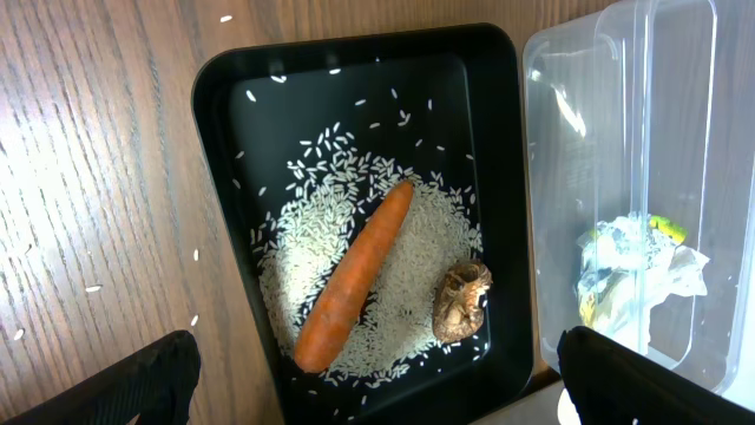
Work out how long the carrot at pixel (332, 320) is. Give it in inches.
I make the carrot at pixel (332, 320) about 5.2 in.

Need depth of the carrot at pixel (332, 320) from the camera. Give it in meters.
About 0.234 m.

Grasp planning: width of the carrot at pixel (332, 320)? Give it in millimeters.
24 mm wide.

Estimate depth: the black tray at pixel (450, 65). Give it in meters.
Roughly 0.258 m.

